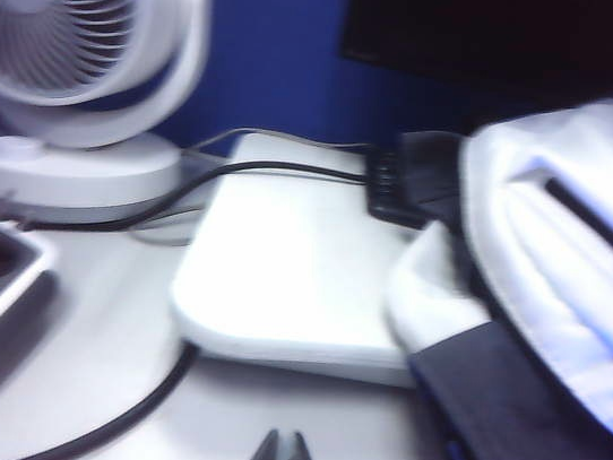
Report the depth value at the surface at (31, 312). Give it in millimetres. About 316 millimetres.
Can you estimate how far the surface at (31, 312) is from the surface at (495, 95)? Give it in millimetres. Approximately 503 millimetres.
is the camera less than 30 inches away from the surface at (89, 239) yes
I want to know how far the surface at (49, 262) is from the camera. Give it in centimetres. Depth: 34.0 centimetres.
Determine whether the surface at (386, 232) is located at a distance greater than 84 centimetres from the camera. no
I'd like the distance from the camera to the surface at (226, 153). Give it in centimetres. It's about 73.2 centimetres away.
